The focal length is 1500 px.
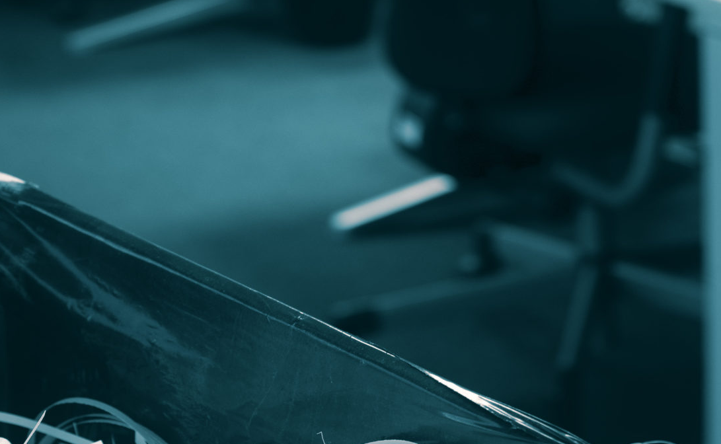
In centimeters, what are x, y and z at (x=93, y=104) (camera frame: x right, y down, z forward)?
(-63, -28, 367)

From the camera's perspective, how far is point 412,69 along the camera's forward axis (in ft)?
6.96

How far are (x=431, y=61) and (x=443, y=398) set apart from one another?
58.6 inches

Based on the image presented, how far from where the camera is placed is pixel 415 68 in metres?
2.12

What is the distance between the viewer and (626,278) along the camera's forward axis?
224 centimetres

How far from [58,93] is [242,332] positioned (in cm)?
314

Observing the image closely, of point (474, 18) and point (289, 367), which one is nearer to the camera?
point (289, 367)

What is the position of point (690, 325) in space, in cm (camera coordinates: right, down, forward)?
(53, 17, 238)

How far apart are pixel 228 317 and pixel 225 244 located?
2.04 m

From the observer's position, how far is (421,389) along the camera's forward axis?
25.4 inches

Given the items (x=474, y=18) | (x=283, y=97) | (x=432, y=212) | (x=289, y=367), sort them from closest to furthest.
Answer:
(x=289, y=367) < (x=474, y=18) < (x=432, y=212) < (x=283, y=97)

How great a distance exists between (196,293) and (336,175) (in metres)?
2.37

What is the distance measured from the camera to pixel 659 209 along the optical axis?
2.88 meters

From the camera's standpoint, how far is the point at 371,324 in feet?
7.59

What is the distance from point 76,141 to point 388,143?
0.69 meters

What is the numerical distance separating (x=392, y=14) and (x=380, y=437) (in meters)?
1.57

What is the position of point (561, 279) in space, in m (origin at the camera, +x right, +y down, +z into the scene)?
(0.32, 0.09, 2.39)

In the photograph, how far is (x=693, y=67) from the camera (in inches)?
79.0

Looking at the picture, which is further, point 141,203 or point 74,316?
point 141,203

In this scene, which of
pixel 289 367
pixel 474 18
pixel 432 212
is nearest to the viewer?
pixel 289 367

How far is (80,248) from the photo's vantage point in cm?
81

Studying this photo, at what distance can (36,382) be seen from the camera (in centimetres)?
87
